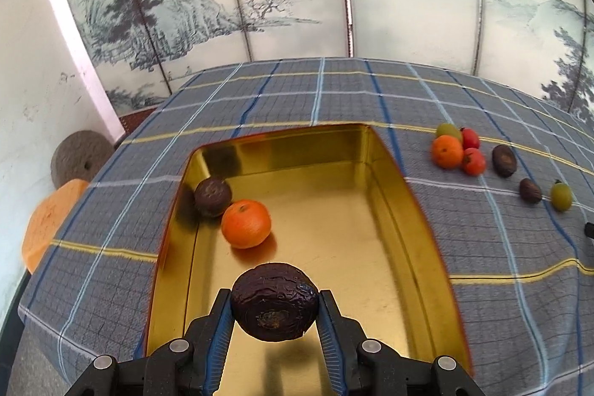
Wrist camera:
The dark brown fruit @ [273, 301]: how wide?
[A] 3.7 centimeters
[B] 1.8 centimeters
A

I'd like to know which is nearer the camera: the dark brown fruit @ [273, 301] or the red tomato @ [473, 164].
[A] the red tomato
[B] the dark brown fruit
B

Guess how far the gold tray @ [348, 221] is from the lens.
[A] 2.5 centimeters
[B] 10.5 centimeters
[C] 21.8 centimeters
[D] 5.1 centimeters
C

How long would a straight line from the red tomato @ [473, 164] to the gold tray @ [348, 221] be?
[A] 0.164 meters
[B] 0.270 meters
A

